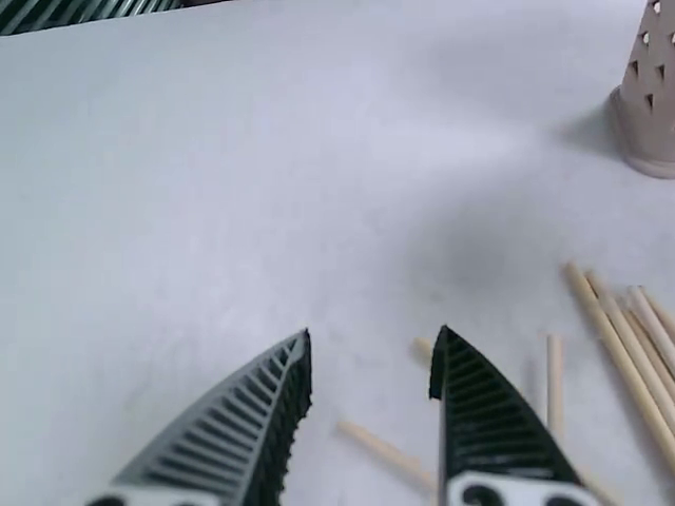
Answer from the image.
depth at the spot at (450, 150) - 23.8 cm
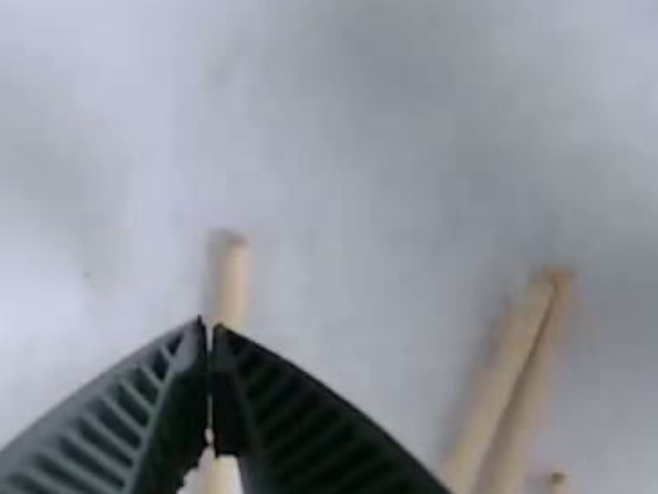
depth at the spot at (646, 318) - 15.8 cm
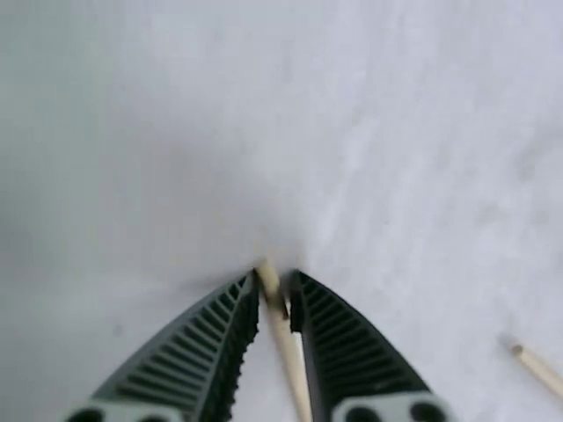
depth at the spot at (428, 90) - 12.5 cm
